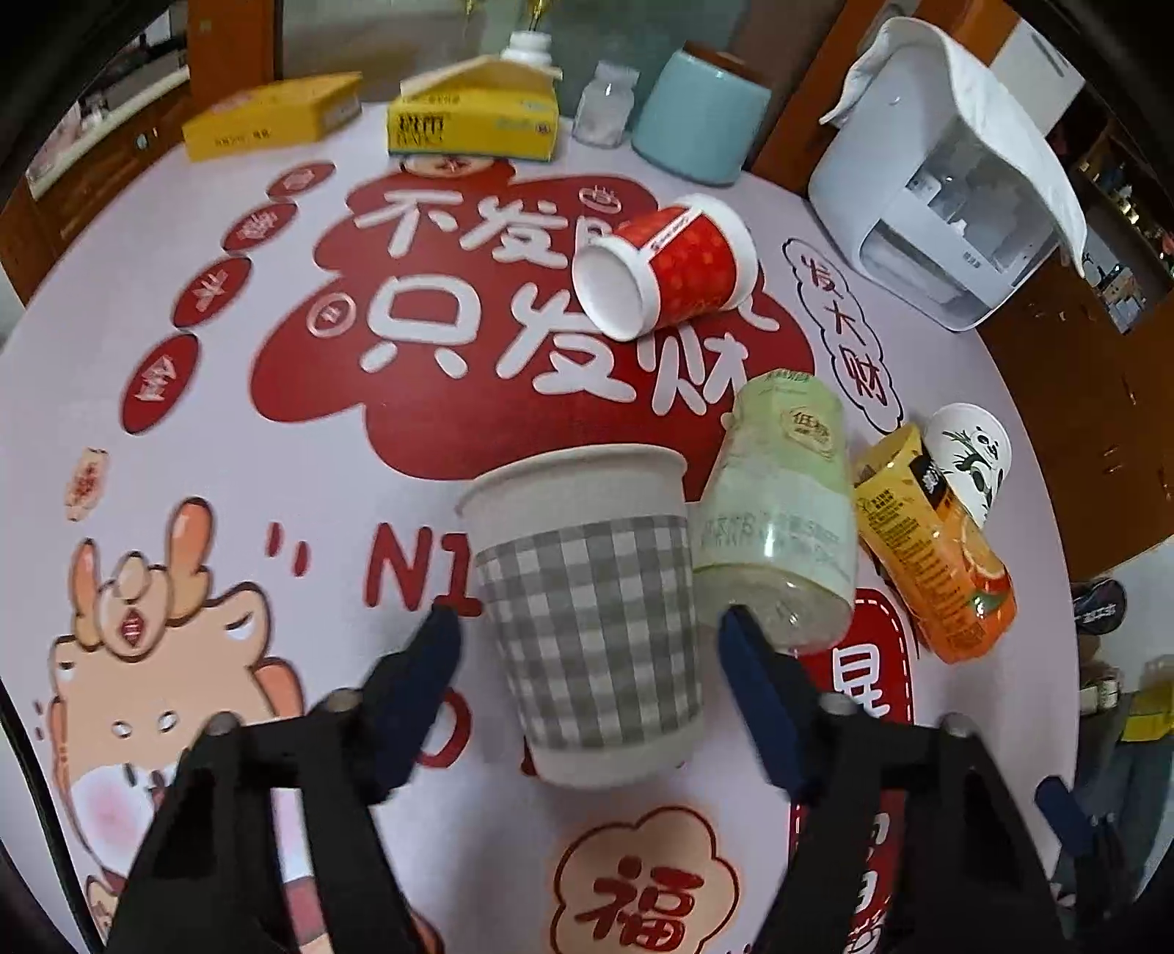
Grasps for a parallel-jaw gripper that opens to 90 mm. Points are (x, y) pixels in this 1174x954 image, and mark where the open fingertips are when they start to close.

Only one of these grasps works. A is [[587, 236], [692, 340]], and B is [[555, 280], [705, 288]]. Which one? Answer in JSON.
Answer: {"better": "A", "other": "finger_hits_object"}

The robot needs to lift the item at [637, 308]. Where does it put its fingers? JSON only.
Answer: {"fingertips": [[619, 223], [733, 319]]}

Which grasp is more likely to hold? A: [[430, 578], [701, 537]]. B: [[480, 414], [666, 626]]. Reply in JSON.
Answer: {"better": "A", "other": "slips"}

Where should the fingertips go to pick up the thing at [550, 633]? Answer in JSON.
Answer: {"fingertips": [[454, 652], [706, 614]]}

